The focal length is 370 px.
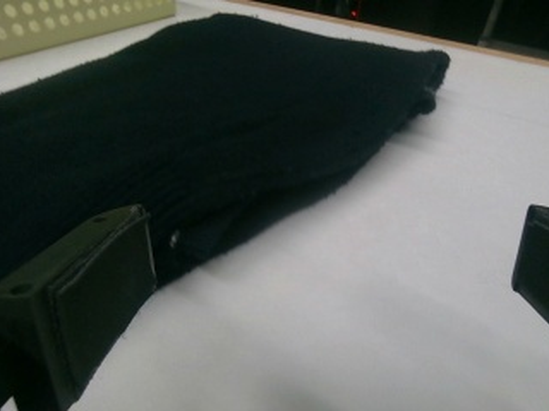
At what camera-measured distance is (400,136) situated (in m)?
0.263

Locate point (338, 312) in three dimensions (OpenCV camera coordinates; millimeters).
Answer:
(27, 44, 152)

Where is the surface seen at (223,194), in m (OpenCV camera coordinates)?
(-0.024, -0.005, 0.179)

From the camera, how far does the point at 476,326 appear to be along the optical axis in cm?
14.7

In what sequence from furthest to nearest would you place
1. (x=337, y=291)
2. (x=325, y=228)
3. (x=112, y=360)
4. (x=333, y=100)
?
(x=333, y=100)
(x=325, y=228)
(x=337, y=291)
(x=112, y=360)

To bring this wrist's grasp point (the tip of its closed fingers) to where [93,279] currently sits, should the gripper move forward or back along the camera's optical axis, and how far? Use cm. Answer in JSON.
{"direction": "back", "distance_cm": 4.1}

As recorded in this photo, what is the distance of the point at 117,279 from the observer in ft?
0.256

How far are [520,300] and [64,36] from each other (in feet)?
1.476

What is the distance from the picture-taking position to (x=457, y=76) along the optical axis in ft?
1.157

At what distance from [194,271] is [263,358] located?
5.2 centimetres

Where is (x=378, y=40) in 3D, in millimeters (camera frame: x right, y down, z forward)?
(124, -198, 438)

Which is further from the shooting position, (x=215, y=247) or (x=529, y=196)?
(x=529, y=196)

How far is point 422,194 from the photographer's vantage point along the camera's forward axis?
8.34 inches

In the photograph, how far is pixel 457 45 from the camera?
43.9cm

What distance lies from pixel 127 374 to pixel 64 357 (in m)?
0.081

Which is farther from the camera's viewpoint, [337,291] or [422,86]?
[422,86]

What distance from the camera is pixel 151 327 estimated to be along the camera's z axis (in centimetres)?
14.8

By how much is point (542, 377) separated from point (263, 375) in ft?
0.340

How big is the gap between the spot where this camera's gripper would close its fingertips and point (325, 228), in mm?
79

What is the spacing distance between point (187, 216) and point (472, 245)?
0.139m

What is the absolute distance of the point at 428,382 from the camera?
0.130m

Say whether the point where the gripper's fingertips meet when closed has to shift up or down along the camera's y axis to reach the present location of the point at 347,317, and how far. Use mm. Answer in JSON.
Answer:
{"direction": "down", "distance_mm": 39}

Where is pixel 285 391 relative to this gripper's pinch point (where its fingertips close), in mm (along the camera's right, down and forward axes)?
(-13, 58, 17)

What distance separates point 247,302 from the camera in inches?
6.16

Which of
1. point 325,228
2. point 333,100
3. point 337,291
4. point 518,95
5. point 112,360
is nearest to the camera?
point 112,360

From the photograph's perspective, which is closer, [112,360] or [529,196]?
[112,360]

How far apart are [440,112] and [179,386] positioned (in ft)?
0.886
